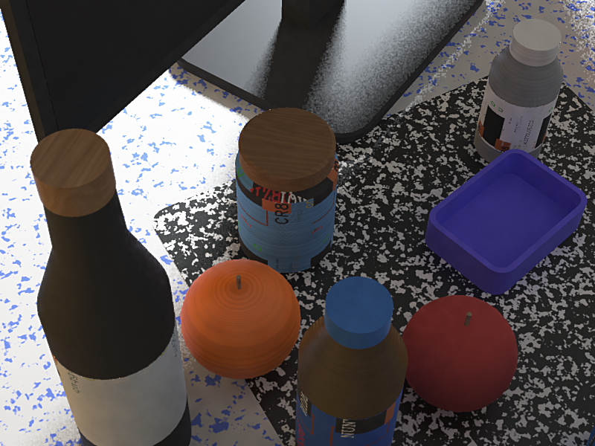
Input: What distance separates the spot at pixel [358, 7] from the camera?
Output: Depth: 0.766 meters.
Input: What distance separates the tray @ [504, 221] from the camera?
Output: Depth: 0.645 meters.
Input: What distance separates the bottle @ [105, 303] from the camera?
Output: Depth: 0.411 meters.
